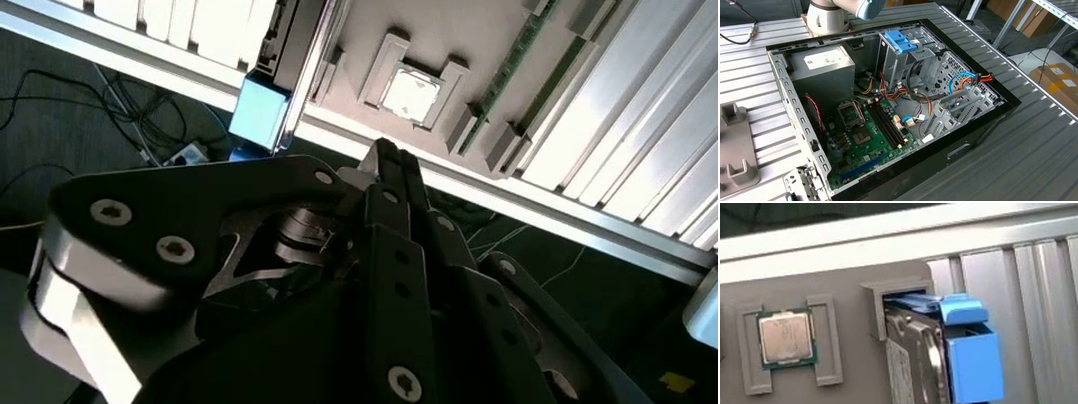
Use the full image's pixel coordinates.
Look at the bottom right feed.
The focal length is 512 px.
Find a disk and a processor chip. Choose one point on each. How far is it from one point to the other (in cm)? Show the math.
Disk: at (917, 387), depth ≈ 24.0 cm
Processor chip: at (786, 340), depth ≈ 33.4 cm
Offset across the image ≈ 7.0 cm
Depth offset = 33.4 - 24.0 = 9.4 cm
Distance = sqrt(offset across the image^2 + depth offset^2) = sqrt(7.0^2 + 9.4^2) = 11.7 cm
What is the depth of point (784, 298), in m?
0.343
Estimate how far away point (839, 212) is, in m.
1.149
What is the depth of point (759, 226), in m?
1.144
